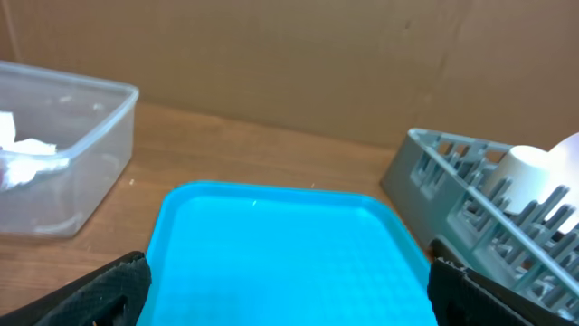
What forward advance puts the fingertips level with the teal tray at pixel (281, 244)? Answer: around 18.5 cm
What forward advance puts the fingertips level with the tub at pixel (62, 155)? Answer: around 13.7 cm
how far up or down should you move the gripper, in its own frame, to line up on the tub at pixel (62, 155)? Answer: down 2.2 cm
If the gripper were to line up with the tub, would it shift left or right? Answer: left
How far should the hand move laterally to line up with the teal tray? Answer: left 1.0 cm
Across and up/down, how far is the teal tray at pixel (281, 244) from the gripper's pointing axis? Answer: left 1.0 cm, then down 15.4 cm
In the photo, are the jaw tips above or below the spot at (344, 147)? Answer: below
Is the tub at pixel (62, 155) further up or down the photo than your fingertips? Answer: up
